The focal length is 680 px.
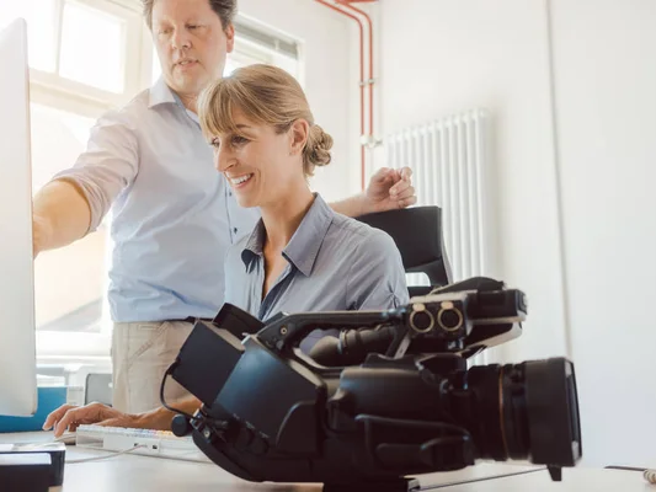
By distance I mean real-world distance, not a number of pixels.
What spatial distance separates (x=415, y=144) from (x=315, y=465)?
2752mm

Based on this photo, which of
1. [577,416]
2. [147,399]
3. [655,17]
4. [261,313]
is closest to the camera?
[577,416]

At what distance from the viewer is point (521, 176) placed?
9.35 ft

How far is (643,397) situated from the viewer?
7.84ft

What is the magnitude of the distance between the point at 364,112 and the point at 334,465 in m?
3.13

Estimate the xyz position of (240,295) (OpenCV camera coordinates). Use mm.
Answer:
(-169, 96, 1326)

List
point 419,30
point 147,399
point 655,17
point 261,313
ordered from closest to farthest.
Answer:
point 261,313
point 147,399
point 655,17
point 419,30

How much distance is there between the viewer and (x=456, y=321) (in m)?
0.51

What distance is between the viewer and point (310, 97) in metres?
3.46

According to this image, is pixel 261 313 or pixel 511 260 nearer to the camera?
pixel 261 313

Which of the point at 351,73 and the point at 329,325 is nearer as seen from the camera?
the point at 329,325

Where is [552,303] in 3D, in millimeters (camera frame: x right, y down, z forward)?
(876, 224, 2669)

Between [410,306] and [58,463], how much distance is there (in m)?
0.38

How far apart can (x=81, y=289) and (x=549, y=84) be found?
81.0 inches

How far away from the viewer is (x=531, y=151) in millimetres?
2822

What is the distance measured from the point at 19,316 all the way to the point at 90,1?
2.53 meters

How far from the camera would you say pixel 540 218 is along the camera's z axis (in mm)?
2761

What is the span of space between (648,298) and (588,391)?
1.39 feet

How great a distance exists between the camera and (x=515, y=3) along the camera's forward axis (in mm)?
2959

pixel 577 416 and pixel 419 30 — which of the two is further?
pixel 419 30

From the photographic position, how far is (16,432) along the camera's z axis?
129 centimetres

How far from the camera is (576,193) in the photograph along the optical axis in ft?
8.72

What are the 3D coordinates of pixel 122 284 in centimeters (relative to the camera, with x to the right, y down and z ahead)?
(-47, 9, 156)
